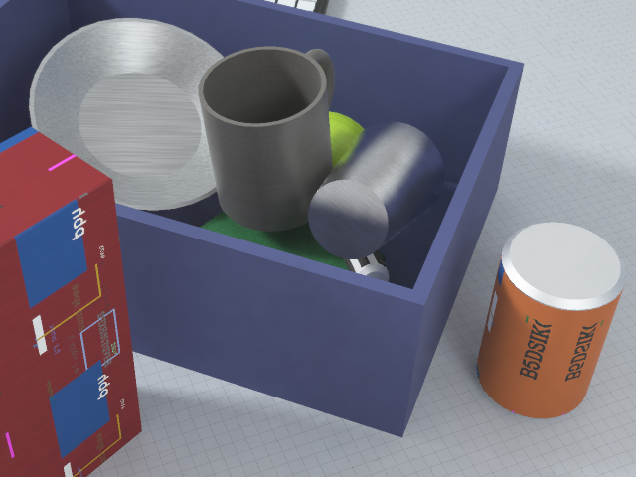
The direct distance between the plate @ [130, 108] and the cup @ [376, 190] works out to 9 inches.
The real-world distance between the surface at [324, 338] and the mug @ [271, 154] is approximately 5 inches.
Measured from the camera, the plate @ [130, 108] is 30 inches away.
